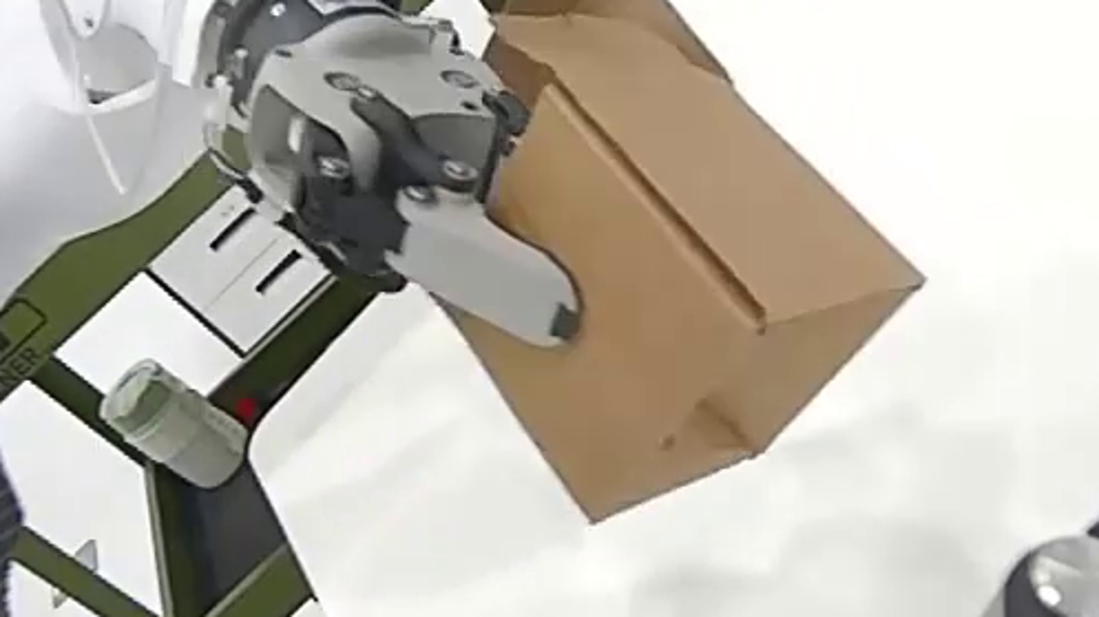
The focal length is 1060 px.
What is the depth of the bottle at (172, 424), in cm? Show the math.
Actual size ~ 14.5 cm
Edge pixels: (114, 385), (238, 470)
Size in pixels = sqrt((238 - 114)**2 + (470 - 385)**2) = 150 px
Depth = focal length * actual size / size in pixels = 1060 * 14.5 / 150 = 102.5 cm
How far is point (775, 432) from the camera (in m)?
0.271
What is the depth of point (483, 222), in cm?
27.5
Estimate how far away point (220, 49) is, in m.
0.342
